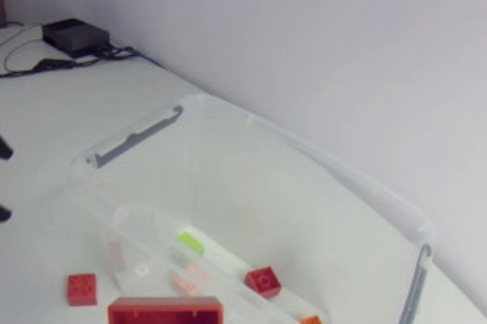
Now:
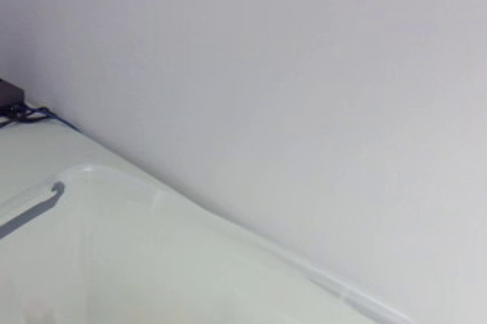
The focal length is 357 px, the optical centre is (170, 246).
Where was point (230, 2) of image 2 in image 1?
out of view
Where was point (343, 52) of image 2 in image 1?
[390, 15]
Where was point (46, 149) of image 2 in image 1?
[137, 83]
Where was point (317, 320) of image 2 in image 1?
[358, 208]
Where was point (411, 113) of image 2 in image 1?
[444, 68]
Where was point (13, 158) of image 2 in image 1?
[108, 91]
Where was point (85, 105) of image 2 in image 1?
[169, 46]
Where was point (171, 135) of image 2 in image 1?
[249, 73]
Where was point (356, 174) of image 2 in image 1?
[400, 114]
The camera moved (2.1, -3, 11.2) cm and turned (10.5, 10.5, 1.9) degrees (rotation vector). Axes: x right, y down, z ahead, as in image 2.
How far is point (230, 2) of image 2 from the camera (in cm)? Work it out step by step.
In image 1: out of view, so can't triangulate
Depth by eye ≈ 39.2 cm
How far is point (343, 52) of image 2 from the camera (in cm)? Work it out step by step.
In image 1: (390, 15)
Lens distortion: too large to triangulate
Depth by eye ≈ 32.8 cm
